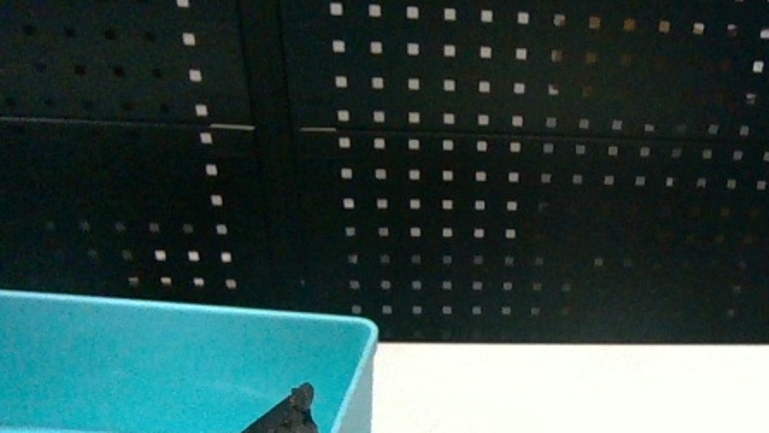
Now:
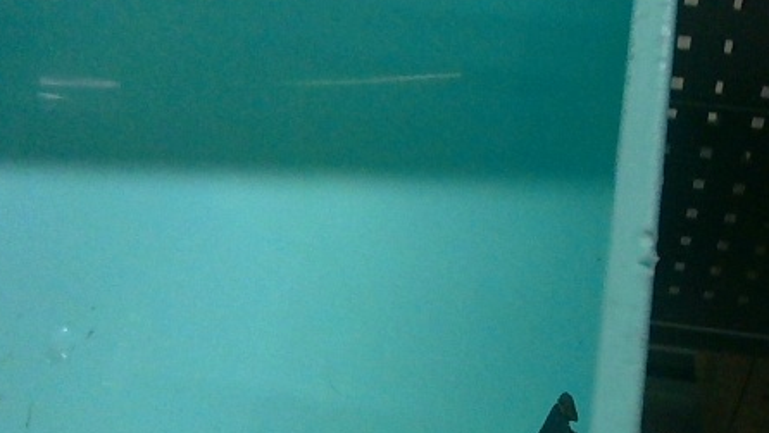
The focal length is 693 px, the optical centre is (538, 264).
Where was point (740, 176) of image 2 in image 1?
[511, 194]
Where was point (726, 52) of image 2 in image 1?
[482, 90]
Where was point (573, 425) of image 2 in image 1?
on the gripper
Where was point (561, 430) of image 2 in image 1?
on the gripper
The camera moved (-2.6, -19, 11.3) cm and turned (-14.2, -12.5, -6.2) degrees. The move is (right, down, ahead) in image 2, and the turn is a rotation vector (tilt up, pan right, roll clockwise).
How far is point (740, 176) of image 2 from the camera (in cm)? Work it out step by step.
Same point in image 1: (511, 194)
Lens distortion: small
Corrected for the turn = (511, 194) rotated by (14.2, 12.5, 6.2) degrees = (685, 15)
Disparity in y = 15 − 176 = -161 px
Pixels from centre = 15 − 264 = -249 px
Depth = (focal length × move down − pixels from centre × move ahead) ÷ disparity = (693 × (-19) − (-249) × 11.3) ÷ (-161) = (-13167 − (-2813.7)) ÷ (-161) = -10353.3 ÷ (-161) = 64.3 cm
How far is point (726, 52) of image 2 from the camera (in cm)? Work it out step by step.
Same point in image 1: (482, 90)
Lens distortion: small
Corrected for the turn = (482, 90) rotated by (14.2, 12.5, 6.2) degrees = (668, -109)
Disparity in y = -109 − 52 = -161 px
Pixels from centre = -109 − 264 = -373 px
Depth = (focal length × move down − pixels from centre × move ahead) ÷ disparity = (693 × (-19) − (-373) × 11.3) ÷ (-161) = (-13167 − (-4214.9)) ÷ (-161) = -8952.1 ÷ (-161) = 55.6 cm
